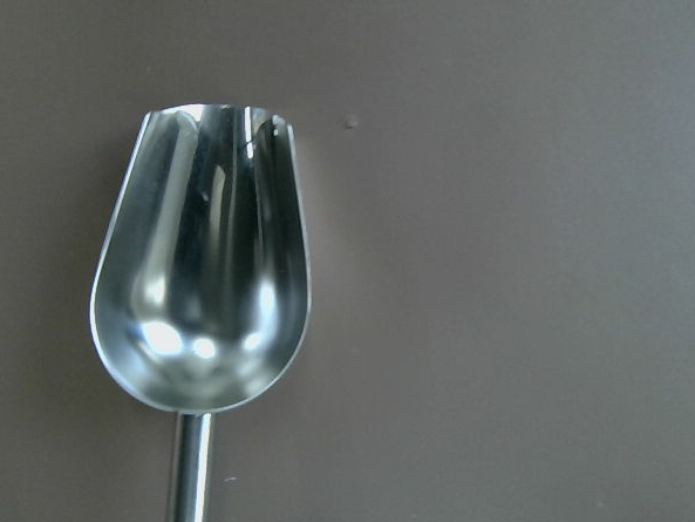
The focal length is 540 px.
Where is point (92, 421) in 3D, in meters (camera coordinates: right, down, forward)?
(-0.134, 0.084, 0.283)

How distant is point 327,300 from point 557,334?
0.385 feet

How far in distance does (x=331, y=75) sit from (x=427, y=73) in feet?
0.156

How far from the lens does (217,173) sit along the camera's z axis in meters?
0.257

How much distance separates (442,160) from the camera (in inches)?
10.67

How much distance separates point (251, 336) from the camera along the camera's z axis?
25.6cm

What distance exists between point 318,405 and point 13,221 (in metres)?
0.184

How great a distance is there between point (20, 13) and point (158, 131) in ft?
0.329

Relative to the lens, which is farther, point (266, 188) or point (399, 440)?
point (399, 440)

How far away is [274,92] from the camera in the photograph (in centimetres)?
27.1

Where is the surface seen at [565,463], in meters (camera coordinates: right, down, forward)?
(0.111, 0.104, 0.277)

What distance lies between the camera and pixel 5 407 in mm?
284

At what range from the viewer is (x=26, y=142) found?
27.6cm

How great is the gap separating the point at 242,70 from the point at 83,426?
20.1cm

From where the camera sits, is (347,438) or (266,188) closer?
(266,188)

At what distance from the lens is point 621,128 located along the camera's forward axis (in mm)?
268

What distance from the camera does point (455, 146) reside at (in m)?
0.270

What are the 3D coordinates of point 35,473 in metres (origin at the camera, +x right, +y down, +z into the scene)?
(-0.165, 0.112, 0.285)

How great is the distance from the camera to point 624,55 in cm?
26.6

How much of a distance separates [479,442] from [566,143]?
157mm
